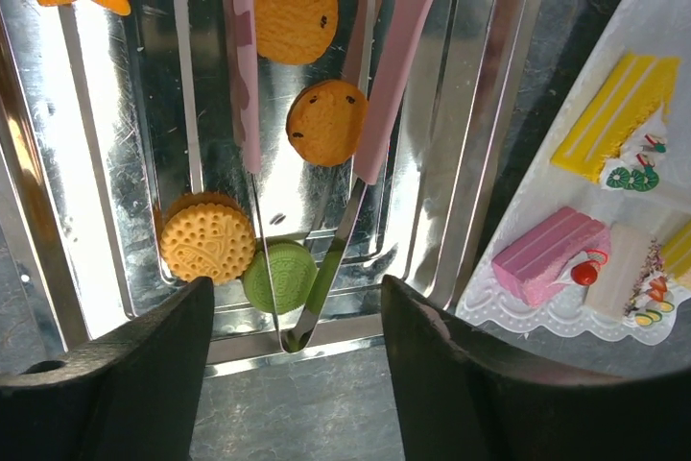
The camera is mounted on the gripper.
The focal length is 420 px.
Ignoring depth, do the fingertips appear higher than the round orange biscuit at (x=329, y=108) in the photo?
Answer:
No
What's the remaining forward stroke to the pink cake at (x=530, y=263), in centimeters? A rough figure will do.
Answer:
7 centimeters
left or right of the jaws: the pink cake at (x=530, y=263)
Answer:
Right
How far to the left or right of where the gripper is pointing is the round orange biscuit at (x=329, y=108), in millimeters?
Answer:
16 millimeters to the right
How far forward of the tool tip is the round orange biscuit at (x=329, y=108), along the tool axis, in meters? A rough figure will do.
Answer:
0.09 meters
